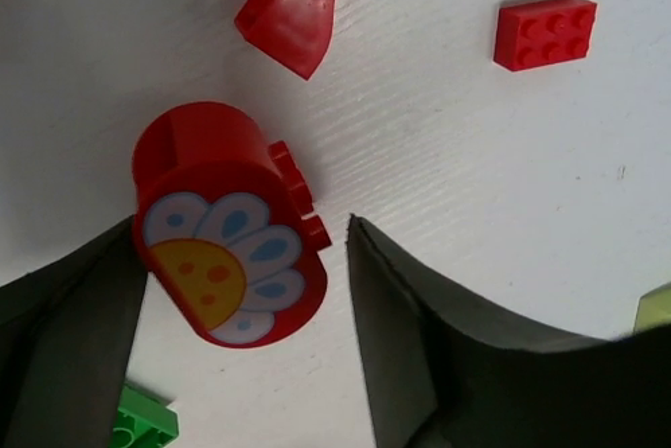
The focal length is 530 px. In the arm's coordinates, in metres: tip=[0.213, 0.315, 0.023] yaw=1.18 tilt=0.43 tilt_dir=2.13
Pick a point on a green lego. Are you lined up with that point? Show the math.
Green lego: pixel (148, 425)
Where the gripper would land: (247, 226)
Gap right in the image ≈ -0.037 m
Gap up in the image ≈ -0.088 m
Image right, in the arm's axes = (cos(yaw), sin(yaw)) = (cos(1.18), sin(1.18)) = (0.381, 0.925)
Image up, in the arm's axes = (-sin(yaw), cos(yaw)) = (-0.925, 0.381)
Move = gap right · image right + gap up · image up = -0.037 · (0.381, 0.925) + (-0.088) · (-0.925, 0.381) = (0.067, -0.068) m
Target = tip + move = (0.213, 0.315) + (0.067, -0.068) = (0.280, 0.247) m
Length of the move = √(0.067² + (-0.068)²) = 0.095 m
Lined up (within 0.02 m)? 0.095 ≥ 0.02, so no
